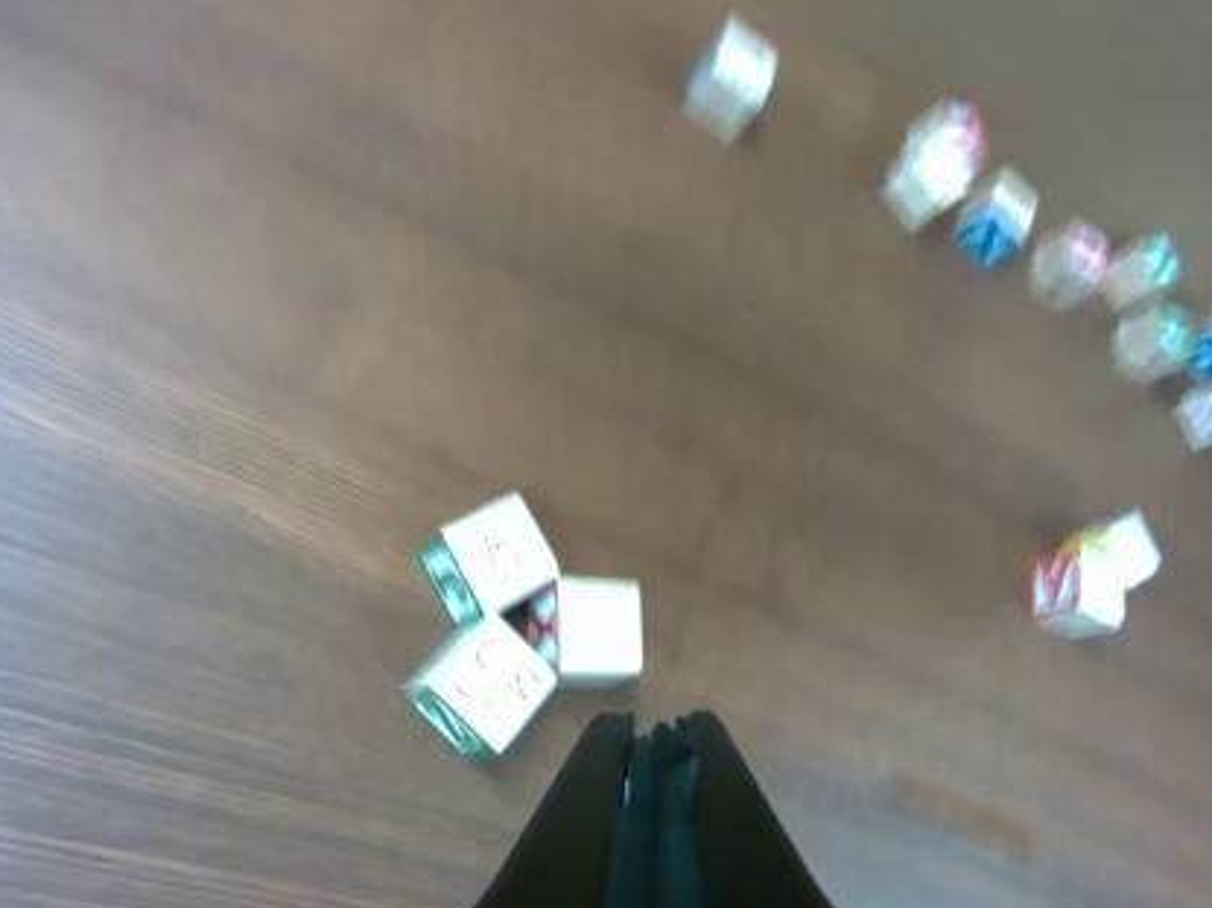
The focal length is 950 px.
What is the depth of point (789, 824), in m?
0.354
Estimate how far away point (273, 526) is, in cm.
29.9
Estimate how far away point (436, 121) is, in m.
0.385
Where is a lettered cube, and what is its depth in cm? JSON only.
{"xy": [1003, 202], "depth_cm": 51.7}
